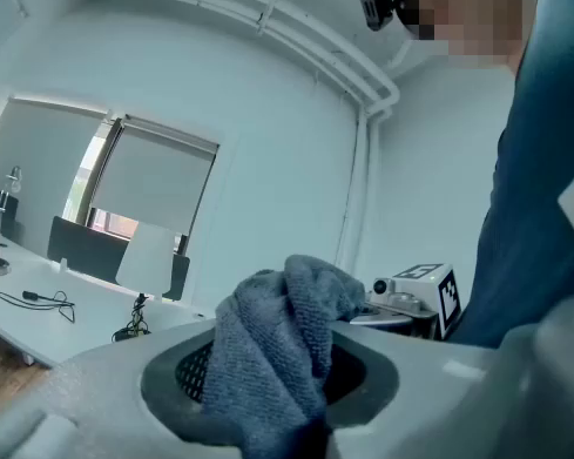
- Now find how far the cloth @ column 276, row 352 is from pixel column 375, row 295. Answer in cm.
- 18.9 centimeters
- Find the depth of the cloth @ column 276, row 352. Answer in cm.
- 7.1 centimeters
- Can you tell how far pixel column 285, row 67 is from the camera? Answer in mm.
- 1226 millimeters
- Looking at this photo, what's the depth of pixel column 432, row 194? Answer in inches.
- 43.6 inches
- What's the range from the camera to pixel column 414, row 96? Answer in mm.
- 1315 millimeters
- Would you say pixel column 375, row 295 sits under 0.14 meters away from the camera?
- no
